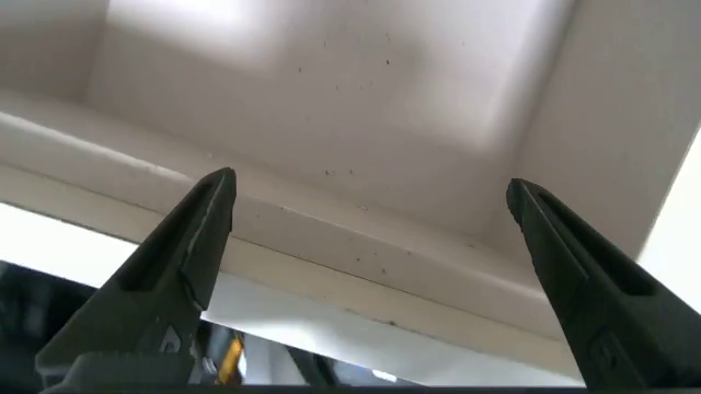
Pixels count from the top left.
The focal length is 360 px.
Which has the larger distance to the camera, point 308,167 or point 113,322? Answer in a sentence. Comparing point 113,322 and point 308,167, the more distant object is point 308,167.
Report the depth value at point 506,119. Answer in a sentence. The range from the camera to point 506,119 is 28.4 cm.
11 cm — is point 283,29 closer than that to the camera? No
is point 507,82 closer than 60 cm to the camera Yes
What's the distance from my viewpoint to point 320,109? Answer in a sentence. Judging by eye, point 320,109 is 27.7 cm from the camera.
